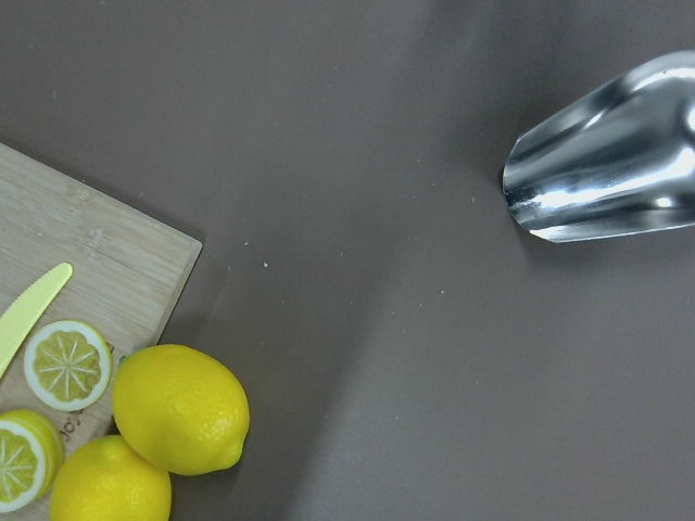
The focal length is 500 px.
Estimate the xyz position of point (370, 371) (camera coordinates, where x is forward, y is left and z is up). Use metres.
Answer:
(0.334, -0.015, -0.075)

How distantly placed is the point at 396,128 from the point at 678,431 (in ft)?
0.880

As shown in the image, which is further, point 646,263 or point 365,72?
point 365,72

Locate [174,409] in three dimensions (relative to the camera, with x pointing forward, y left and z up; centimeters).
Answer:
(26.9, 9.4, -8.1)

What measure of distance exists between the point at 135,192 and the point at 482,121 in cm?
24.6

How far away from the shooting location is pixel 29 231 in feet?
1.098

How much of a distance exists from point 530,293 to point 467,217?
0.213ft

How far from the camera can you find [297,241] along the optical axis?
13.57 inches

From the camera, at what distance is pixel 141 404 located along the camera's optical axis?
0.271 metres

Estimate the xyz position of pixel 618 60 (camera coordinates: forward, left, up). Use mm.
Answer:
(349, -188, 139)

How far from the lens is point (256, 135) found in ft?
1.153

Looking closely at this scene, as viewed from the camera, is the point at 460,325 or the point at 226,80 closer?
the point at 460,325

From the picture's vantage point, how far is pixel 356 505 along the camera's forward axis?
32.4 centimetres

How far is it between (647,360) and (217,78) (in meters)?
0.346

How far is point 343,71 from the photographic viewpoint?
13.93 inches

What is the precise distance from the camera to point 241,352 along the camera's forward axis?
33.8cm

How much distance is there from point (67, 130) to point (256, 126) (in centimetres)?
13.6

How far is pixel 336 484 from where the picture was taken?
1.072 ft

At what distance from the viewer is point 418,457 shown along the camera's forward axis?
1.071 feet

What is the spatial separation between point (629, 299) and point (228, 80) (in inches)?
12.13
